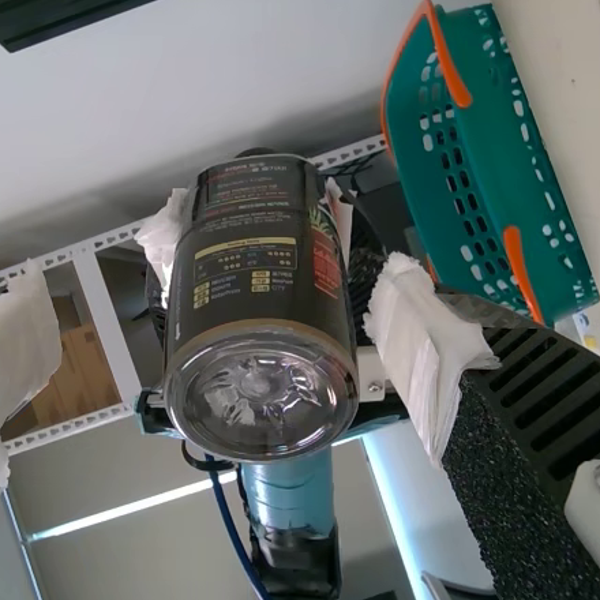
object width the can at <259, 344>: 0.06 m
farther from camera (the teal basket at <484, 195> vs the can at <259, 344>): the teal basket
